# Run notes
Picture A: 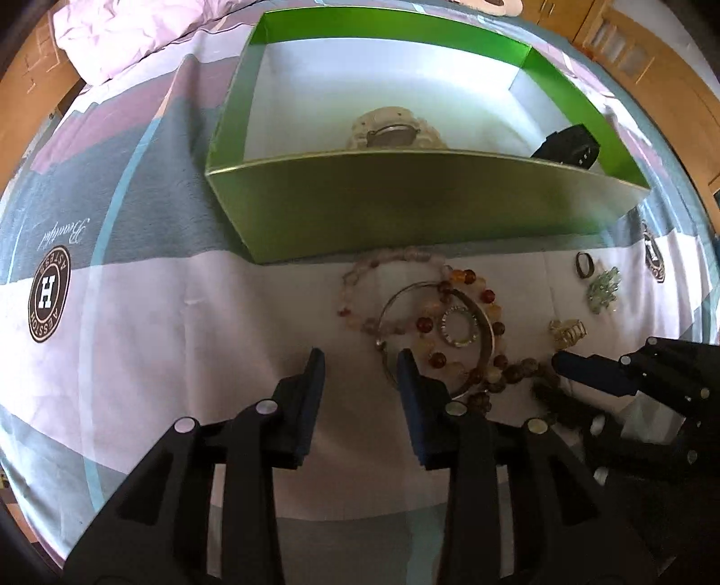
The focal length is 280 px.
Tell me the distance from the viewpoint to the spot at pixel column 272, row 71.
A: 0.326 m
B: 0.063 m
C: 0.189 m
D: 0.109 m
C
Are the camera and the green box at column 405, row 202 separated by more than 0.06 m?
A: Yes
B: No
A
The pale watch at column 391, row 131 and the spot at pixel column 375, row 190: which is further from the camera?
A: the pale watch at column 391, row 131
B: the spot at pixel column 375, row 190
A
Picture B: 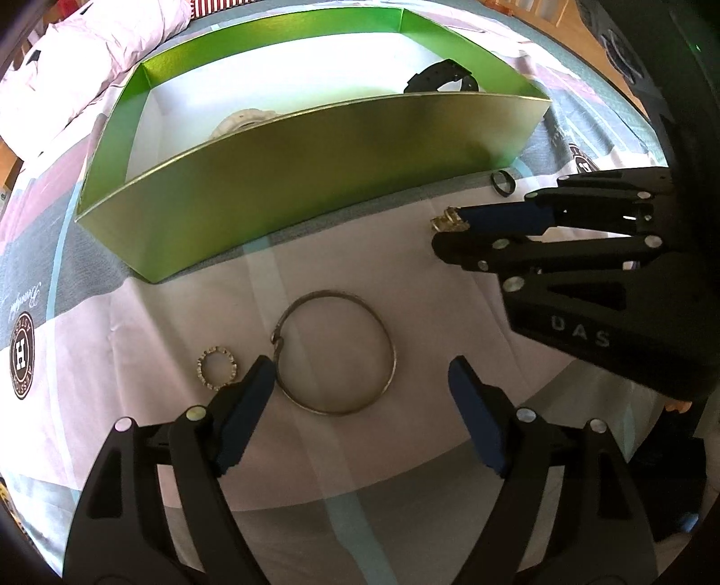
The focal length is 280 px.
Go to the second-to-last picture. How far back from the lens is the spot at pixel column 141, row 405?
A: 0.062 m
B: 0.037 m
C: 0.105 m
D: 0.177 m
C
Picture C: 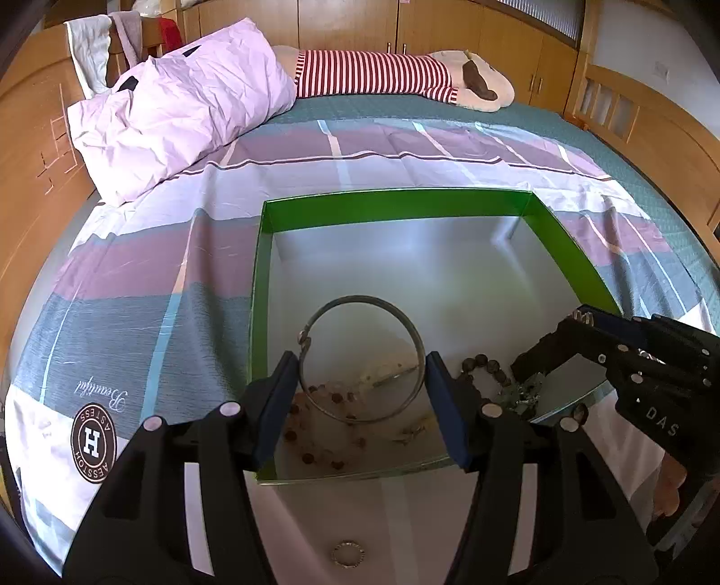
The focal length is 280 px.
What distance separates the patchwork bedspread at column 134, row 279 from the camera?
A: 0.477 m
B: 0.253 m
B
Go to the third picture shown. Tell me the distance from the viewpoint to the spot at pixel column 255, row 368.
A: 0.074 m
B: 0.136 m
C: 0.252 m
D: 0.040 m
B
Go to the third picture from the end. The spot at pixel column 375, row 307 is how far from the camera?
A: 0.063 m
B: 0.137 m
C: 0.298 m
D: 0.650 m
B
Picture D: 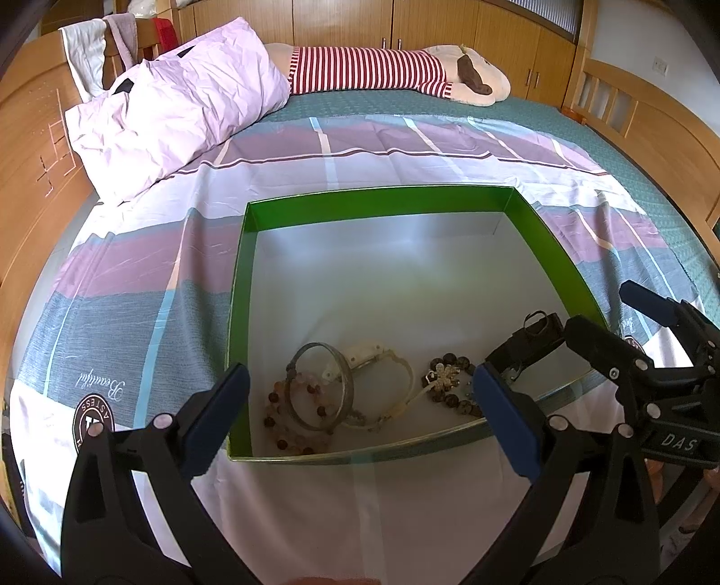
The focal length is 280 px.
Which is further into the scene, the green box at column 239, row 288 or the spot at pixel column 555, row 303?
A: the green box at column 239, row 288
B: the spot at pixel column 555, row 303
B
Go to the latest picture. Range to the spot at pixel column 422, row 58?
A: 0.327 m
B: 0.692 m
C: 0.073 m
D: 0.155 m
B
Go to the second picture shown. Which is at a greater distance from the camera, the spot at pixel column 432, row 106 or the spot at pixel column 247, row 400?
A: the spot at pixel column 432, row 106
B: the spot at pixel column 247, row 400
A
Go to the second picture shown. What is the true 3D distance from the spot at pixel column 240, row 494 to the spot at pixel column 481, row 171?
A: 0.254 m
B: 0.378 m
A
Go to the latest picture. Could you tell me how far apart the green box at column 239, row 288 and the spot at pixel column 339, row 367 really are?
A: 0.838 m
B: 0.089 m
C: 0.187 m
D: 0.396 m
B
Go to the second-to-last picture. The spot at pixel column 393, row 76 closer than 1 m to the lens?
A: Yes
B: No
A
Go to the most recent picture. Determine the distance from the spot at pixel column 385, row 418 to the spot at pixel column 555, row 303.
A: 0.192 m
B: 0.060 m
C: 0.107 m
A
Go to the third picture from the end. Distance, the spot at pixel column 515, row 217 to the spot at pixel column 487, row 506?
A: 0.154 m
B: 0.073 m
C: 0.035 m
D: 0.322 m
A
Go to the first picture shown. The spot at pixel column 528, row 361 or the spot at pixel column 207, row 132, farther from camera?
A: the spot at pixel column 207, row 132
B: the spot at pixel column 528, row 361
A
